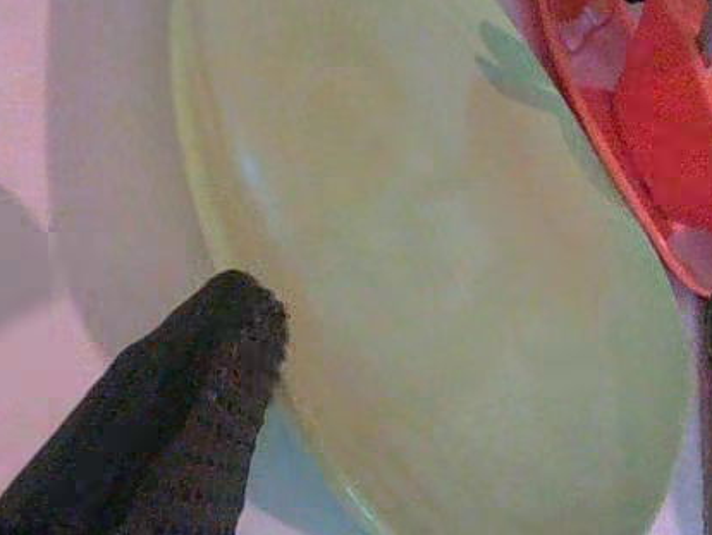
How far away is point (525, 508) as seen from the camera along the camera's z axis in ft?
0.556

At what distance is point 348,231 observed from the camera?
0.172 meters

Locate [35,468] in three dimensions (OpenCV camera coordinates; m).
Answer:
(-0.029, 0.018, 0.066)

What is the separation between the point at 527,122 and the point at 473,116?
0.130 ft

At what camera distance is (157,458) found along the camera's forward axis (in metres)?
0.066

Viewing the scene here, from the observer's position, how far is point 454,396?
17.5 centimetres

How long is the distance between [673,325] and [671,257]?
7.9cm

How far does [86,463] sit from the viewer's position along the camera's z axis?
0.066 meters

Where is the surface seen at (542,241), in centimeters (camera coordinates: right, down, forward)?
(6.7, -0.9, 24.4)

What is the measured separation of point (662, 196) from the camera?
350mm

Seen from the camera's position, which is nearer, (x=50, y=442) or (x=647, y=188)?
(x=50, y=442)

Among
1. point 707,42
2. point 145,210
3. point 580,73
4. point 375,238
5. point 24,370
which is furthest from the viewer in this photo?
point 580,73

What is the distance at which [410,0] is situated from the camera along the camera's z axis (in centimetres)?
23.6

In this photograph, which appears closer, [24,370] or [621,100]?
[24,370]

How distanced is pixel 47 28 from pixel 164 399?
0.336 feet

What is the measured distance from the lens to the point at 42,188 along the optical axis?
13.1 centimetres

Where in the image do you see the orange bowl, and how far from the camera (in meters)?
[678,105], 0.311 meters

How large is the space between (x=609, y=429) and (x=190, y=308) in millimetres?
168
